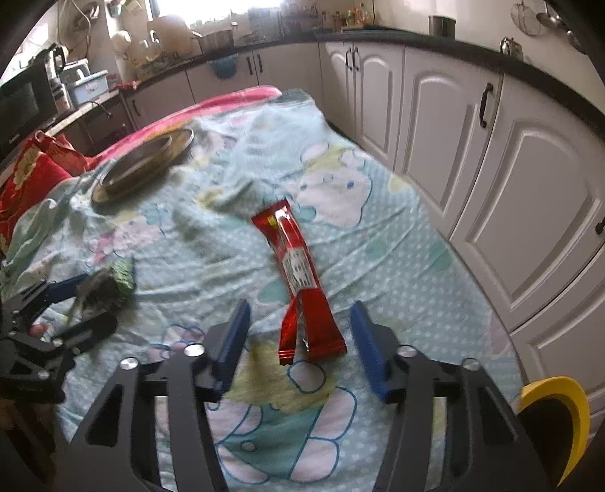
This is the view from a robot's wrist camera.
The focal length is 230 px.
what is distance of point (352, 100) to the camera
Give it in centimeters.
~102.9 cm

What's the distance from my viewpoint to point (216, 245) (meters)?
~0.170 m

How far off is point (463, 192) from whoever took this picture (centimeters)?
~56.7 cm

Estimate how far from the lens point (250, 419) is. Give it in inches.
~3.7 in

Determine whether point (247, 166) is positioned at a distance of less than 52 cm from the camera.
yes

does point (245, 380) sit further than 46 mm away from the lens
yes

